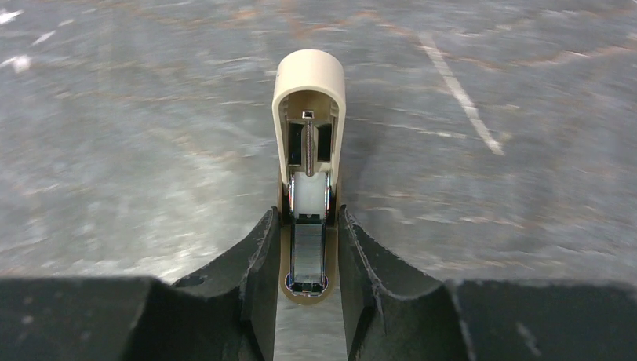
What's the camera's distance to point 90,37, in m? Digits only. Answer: 0.167
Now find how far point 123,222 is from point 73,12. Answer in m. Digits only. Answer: 0.108
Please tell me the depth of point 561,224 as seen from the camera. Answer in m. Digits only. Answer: 0.163
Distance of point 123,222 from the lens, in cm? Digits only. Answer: 16.5
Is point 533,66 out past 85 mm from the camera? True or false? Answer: True
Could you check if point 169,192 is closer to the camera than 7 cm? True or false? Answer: False
